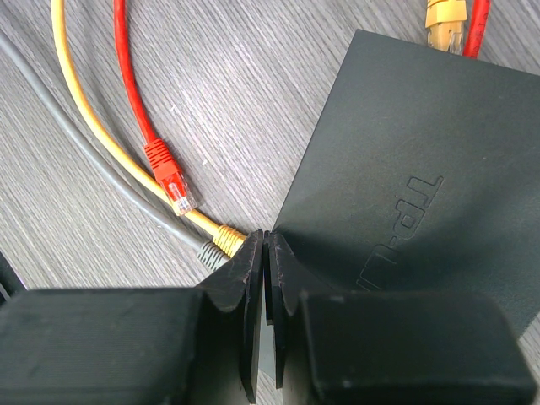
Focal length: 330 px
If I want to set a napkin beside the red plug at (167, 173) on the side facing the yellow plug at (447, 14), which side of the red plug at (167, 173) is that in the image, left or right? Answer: right
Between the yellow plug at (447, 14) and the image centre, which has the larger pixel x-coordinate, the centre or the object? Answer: the object
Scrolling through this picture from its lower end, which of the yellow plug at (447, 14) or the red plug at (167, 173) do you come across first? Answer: the red plug
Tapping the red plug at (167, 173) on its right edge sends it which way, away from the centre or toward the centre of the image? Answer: away from the centre
